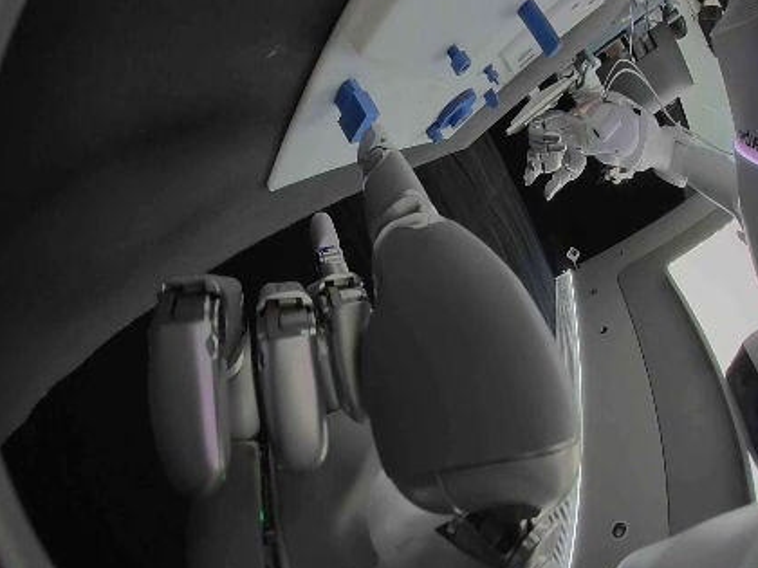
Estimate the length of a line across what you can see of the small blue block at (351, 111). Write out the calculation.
Real span ≈ 2.2 cm
Edge pixels: (339, 122), (369, 96)
Span in the image = √((369 - 339)² + (122 - 96)²) = 40 px
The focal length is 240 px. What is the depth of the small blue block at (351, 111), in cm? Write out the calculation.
Distance from the camera = focal length × real span / span in the image = 240 × 2.2 / 40 = 13.2 cm
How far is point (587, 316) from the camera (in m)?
1.951
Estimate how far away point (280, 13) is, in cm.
7.2
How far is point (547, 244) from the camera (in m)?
2.882
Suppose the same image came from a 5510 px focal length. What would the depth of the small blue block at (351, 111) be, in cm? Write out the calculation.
Distance from the camera = focal length × real span / span in the image = 5510 × 2.2 / 40 = 303.1 cm
